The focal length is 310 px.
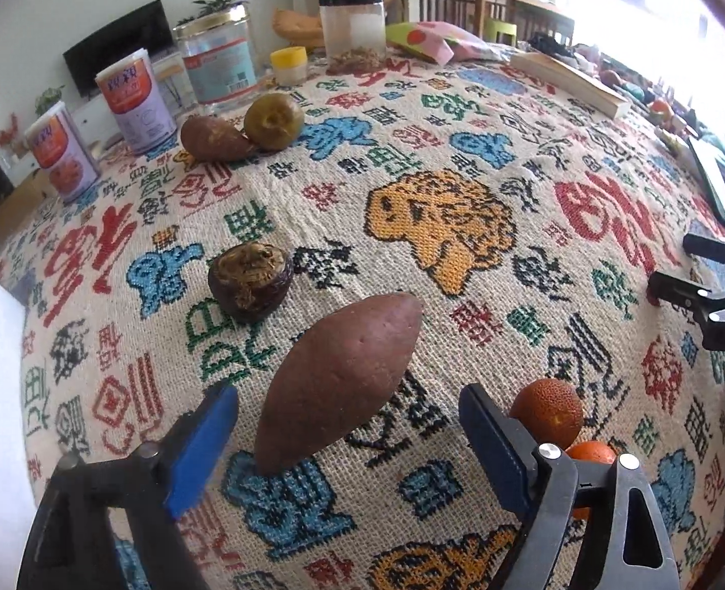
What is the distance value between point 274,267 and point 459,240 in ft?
0.336

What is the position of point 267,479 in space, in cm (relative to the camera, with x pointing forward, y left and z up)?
(10.9, 3.9, -7.6)

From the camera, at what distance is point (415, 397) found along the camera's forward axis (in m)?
0.126

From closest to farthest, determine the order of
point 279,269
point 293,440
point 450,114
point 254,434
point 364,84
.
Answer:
point 293,440 < point 254,434 < point 279,269 < point 450,114 < point 364,84

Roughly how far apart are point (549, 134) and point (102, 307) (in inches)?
16.46

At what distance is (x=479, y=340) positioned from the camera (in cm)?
13.9

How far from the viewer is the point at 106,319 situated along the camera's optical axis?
15.3cm

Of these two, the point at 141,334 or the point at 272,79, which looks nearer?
the point at 141,334

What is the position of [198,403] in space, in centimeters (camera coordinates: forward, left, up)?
(12.6, 7.6, -5.1)

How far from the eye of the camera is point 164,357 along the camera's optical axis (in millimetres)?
139

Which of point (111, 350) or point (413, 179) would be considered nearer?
point (111, 350)

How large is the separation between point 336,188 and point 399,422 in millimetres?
150

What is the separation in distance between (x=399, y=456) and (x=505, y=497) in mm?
53

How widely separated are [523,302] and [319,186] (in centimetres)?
14.7

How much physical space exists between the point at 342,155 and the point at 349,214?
66 millimetres

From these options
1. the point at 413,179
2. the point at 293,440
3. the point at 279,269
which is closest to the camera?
the point at 293,440

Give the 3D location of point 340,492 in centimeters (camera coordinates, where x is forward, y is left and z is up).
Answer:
(10.6, 0.8, -7.8)

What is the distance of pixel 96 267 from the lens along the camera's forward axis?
179 mm

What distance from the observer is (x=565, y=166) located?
0.214 metres

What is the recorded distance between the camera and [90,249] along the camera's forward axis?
19.1cm

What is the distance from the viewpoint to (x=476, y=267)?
6.34 inches

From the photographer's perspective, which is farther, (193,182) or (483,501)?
(193,182)

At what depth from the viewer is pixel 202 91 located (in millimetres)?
273
